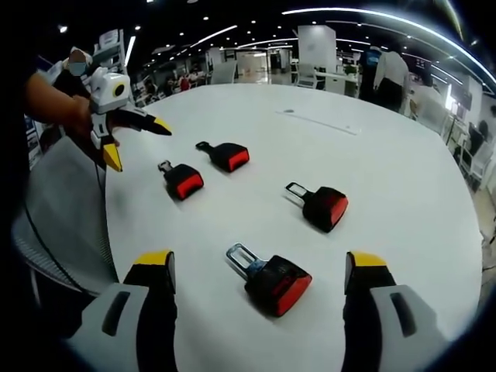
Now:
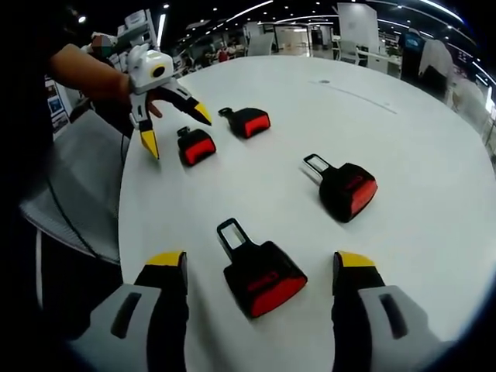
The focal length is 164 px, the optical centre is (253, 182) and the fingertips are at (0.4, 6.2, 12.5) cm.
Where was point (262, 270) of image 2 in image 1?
[279, 276]
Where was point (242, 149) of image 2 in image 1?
[227, 181]
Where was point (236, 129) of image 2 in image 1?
[219, 164]
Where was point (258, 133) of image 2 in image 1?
[240, 167]
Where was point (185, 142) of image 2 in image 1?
[175, 179]
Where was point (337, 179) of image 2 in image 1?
[316, 200]
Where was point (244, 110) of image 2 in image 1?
[223, 145]
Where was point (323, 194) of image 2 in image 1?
[306, 213]
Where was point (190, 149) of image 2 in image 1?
[180, 184]
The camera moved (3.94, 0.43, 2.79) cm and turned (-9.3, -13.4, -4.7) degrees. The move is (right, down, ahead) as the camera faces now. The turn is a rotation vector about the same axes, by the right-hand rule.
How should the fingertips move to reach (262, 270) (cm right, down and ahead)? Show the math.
In image 1: (279, 276)
Lens distortion: significant, but it mostly cancels in the depth
With the camera's turn undone = (279, 276) rotated by (9.3, 13.4, 4.7) degrees = (310, 251)
Shift in x = 310 − 262 = 48 px
Pixels from centre = 310 − 253 = 57 px
Depth = (focal length × move right − pixels from centre × move ahead) / shift = (164 × 3.94 − 57 × 2.79) / 48 = (646.16 − 159.03) / 48 = 487.13 / 48 = 10.1 cm
Right of the camera ≈ 0.6 cm
Down from the camera ≈ 6.1 cm
From the fingertips = (right, down, depth) − fingertips = (0.6, 6.1, 10.1) − (0.4, 6.2, 12.5) = (0.2, -0.1, -2.4) cm
Between the fingers? yes
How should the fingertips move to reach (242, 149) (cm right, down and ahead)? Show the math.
In image 1: (227, 181)
Lens distortion: small
With the camera's turn undone = (227, 181) rotated by (9.3, 13.4, 4.7) degrees = (267, 154)
Shift in x = 267 − 242 = 25 px
Pixels from centre = 267 − 253 = 14 px
Depth = (focal length × move right − pixels from centre × move ahead) / shift = (164 × 3.94 − 14 × 2.79) / 25 = (646.16 − 39.06) / 25 = 607.1 / 25 = 24.3 cm
Right of the camera ≈ -1.5 cm
Down from the camera ≈ -5.0 cm
From the fingertips = (right, down, depth) − fingertips = (-1.5, -5.0, 24.3) − (0.4, 6.2, 12.5) = (-1.9, -11.2, 11.8) cm
Between the fingers? no
